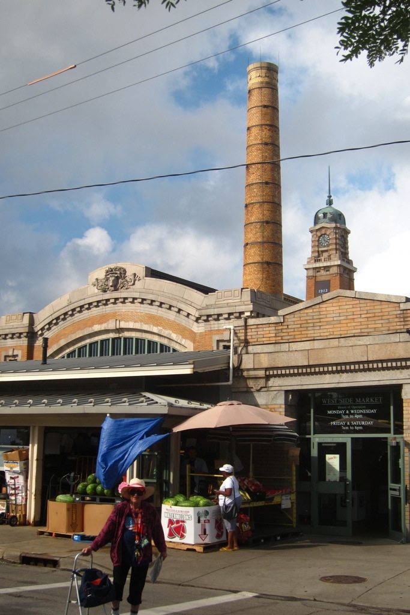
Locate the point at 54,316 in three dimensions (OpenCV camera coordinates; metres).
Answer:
(-5.63, 0.33, 27.05)

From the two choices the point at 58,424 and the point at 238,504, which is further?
the point at 58,424

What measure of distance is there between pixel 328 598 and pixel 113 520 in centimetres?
356

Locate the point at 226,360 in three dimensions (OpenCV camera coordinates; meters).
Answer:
(0.50, 1.23, 16.83)

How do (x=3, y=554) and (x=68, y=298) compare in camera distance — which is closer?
(x=3, y=554)

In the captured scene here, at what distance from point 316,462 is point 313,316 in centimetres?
322

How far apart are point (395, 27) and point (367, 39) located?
202 millimetres

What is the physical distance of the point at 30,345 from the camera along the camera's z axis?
27906 mm

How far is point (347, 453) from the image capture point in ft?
50.5

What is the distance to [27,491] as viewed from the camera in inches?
639

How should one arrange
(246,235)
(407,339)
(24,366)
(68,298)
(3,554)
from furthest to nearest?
(246,235)
(68,298)
(24,366)
(407,339)
(3,554)

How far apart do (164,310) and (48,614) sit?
56.2 ft

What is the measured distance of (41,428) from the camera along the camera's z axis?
16.5 m

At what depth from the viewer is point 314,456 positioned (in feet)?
51.9

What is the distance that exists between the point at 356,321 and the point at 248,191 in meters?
23.8

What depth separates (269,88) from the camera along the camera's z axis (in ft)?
130

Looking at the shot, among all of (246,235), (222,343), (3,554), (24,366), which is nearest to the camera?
(3,554)

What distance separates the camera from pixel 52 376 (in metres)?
16.8

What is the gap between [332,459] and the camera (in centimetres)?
1569

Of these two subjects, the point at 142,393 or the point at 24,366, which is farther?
the point at 24,366

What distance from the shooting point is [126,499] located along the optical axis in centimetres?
761

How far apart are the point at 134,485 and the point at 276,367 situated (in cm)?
940

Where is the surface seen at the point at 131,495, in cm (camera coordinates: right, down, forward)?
(-74, 188, 722)
